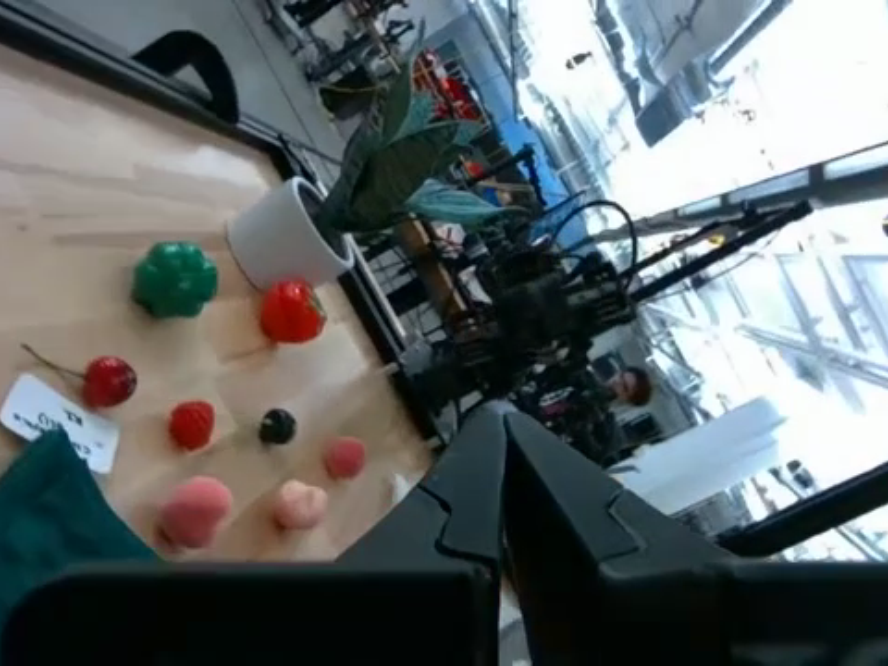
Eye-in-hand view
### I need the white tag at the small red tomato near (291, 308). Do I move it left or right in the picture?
right

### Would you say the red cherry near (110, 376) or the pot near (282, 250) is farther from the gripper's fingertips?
pot

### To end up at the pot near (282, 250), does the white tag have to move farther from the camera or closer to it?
farther

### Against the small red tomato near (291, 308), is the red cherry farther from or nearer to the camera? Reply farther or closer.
closer

